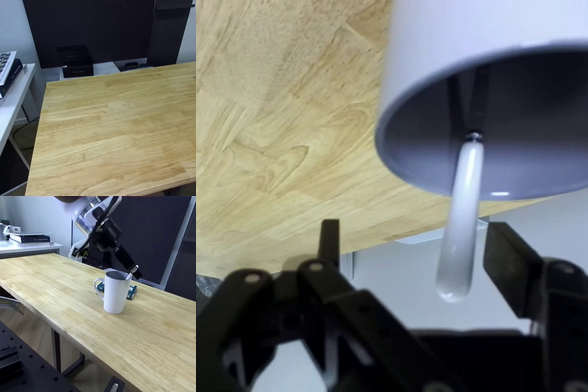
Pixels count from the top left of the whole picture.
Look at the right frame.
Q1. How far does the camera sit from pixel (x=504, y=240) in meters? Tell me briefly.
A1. About 0.153 meters from the camera.

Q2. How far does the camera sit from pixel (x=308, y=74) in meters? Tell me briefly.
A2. About 0.291 meters from the camera.

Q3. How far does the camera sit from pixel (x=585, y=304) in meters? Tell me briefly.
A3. About 0.104 meters from the camera.

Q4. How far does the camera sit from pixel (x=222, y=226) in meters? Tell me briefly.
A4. About 0.647 meters from the camera.

